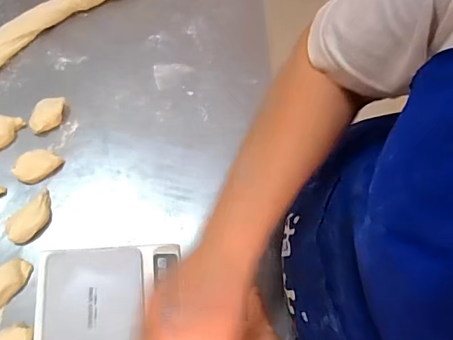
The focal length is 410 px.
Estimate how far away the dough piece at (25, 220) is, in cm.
57.3
